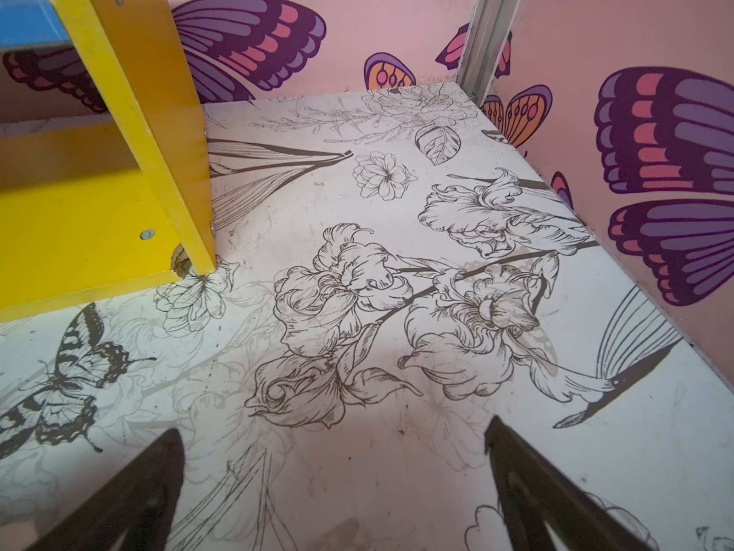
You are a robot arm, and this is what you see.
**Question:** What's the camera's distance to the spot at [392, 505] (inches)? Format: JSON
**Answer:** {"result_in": 6}

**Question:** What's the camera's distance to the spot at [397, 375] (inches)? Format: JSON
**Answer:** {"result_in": 7}

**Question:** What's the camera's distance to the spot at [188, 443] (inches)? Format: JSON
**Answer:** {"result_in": 6}

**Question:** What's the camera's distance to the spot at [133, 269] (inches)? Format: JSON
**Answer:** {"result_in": 7}

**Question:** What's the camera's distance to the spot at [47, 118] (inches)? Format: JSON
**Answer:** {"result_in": 12}

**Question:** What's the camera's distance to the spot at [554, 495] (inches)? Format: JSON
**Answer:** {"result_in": 3}

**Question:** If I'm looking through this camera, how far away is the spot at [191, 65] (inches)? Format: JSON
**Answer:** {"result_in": 13}

